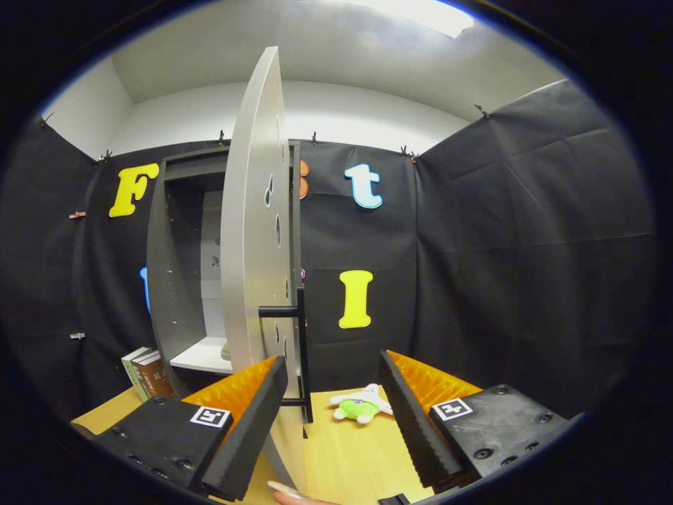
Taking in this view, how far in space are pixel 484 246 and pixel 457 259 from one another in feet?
0.679

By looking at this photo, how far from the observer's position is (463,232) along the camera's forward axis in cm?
116.3

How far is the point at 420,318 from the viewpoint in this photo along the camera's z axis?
1.357 m

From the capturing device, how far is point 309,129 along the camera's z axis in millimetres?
1542

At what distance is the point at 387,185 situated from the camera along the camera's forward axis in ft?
4.965

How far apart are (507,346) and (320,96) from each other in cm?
252.8

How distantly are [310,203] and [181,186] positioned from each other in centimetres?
82.4

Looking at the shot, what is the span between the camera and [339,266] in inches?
51.72

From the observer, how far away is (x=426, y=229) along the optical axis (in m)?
1.469

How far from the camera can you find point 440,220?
1.356 meters

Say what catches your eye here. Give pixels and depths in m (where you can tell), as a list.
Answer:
- small plush toy [360, 405]: 0.607 m
- grey cabinet [181, 280]: 0.591 m
- light wooden table [348, 462]

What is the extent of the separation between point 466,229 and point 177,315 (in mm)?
1387

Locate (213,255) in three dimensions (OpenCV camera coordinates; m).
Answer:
(-0.441, 0.009, 0.743)

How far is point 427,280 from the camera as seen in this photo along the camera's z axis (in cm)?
137.4

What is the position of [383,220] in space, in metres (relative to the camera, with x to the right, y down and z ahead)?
(0.299, -0.236, 1.443)

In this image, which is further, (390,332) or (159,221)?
(390,332)

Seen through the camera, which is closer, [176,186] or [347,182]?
[176,186]
